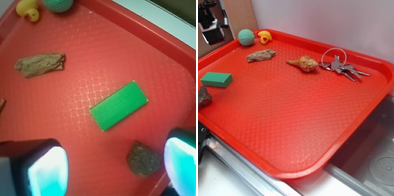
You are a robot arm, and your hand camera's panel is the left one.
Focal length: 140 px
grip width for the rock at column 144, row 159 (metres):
0.034
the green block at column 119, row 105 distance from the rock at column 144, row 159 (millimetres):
60
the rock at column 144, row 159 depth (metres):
0.127
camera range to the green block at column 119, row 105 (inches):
5.8
